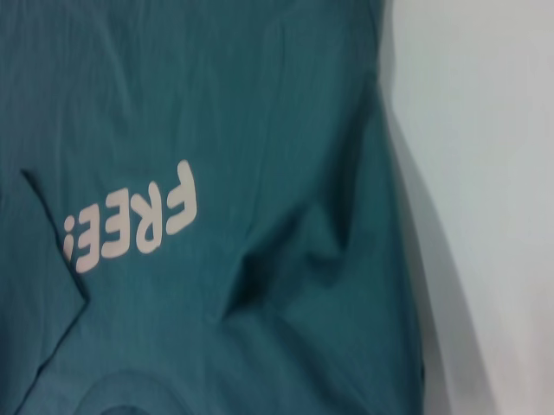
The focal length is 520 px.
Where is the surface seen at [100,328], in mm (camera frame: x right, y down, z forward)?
(-141, 92, 410)

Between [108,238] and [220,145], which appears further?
[108,238]

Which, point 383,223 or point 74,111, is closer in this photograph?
point 383,223

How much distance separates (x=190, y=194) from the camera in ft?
1.209

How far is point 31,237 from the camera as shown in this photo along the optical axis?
1.663 ft

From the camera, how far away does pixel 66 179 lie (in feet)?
1.588

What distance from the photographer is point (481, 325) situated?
0.230 meters

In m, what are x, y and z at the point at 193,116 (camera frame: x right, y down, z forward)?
(-0.064, -0.068, 0.380)

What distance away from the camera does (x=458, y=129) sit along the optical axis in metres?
0.251

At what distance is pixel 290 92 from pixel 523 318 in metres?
0.182

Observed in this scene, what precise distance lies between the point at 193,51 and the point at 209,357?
221 millimetres

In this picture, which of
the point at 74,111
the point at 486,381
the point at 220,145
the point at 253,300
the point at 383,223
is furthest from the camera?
the point at 74,111

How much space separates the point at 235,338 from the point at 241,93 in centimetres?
15.9

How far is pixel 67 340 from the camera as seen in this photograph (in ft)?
1.439

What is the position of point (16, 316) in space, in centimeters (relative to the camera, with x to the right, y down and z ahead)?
(-25.0, 10.1, 49.9)

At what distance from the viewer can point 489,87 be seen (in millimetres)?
245

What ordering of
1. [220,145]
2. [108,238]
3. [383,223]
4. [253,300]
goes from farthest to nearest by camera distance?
[108,238]
[220,145]
[253,300]
[383,223]

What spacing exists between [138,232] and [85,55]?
205 mm

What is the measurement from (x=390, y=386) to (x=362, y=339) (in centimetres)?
2.5

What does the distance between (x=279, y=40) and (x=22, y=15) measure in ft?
1.374

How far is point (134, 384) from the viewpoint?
37.3cm

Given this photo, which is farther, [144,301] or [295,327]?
[144,301]

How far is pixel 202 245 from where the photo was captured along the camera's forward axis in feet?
1.152
